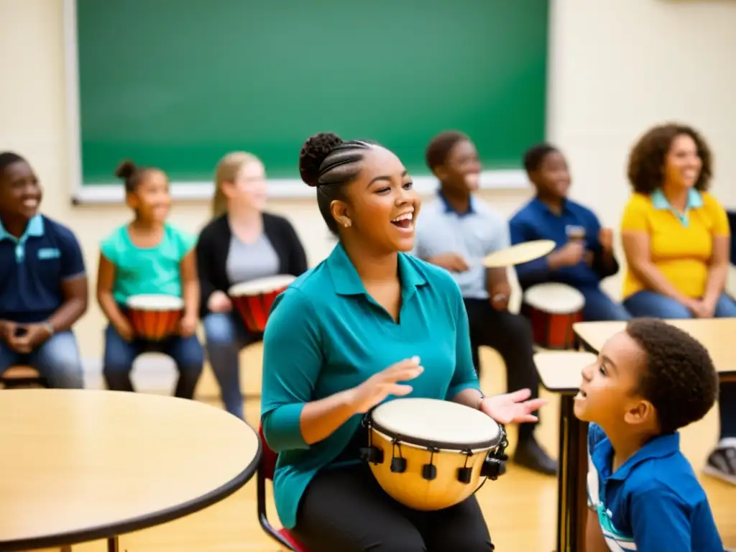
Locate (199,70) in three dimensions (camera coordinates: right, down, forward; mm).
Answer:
(-929, -1131, 5012)

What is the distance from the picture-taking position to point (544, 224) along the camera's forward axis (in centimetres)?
394

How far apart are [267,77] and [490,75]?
128cm

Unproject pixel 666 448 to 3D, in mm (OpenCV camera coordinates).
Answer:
(591, 341, 1800)

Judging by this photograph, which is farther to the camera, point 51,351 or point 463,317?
point 51,351

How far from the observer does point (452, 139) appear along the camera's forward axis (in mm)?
3664

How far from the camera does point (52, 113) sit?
494 centimetres

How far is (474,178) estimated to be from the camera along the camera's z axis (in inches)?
143

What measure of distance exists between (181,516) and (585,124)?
14.4ft

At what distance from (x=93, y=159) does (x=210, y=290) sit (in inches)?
59.9

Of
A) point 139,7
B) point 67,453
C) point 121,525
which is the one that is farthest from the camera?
point 139,7

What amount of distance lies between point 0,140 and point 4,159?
66.2 inches

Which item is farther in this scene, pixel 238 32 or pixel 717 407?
pixel 238 32

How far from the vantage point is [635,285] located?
381 cm

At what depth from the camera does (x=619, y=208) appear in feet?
17.8

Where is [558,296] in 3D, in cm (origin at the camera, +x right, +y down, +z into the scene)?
(79, 8, 376)

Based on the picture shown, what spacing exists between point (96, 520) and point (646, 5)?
4816 mm

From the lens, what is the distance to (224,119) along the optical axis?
5094 millimetres

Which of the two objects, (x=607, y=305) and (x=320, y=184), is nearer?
(x=320, y=184)

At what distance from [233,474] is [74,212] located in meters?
3.78

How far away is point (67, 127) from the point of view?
194 inches

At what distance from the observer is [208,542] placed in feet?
9.57

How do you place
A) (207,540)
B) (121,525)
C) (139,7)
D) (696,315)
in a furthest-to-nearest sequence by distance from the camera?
(139,7)
(696,315)
(207,540)
(121,525)
